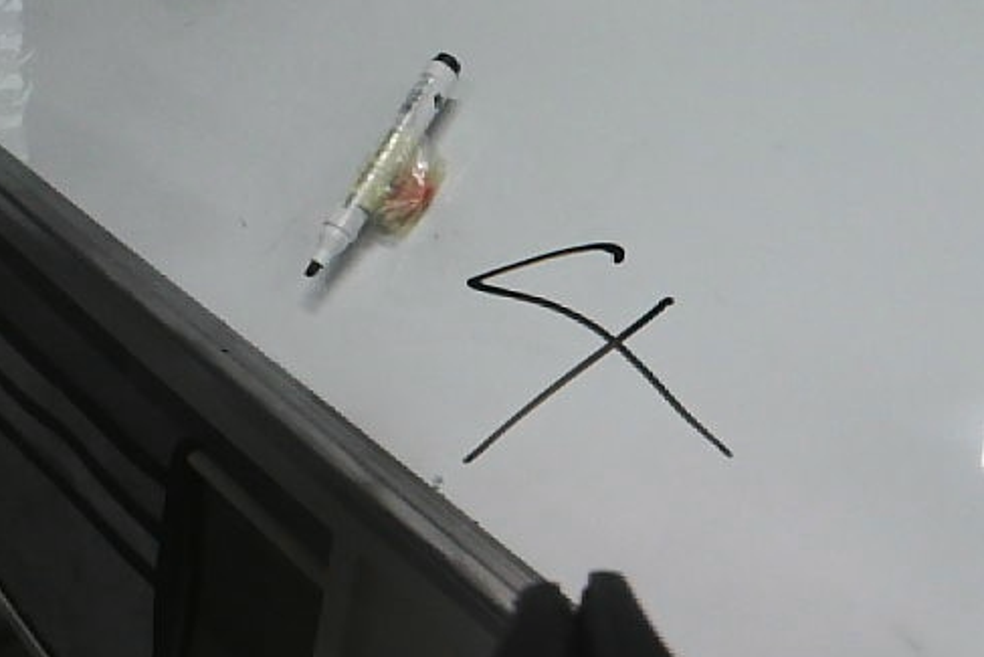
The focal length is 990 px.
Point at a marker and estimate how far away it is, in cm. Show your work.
Position in the image: (425, 100)
Edges: (312, 275), (453, 58)
Size in the image = sqrt((453 - 312)^2 + (275 - 58)^2) = 259 px
Actual size: about 12.7 cm
Distance = focal length * actual size / size in the image = 990 * 12.7 / 259 = 48.5 cm
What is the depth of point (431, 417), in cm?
40.9
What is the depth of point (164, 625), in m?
0.650
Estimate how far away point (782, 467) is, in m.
0.355
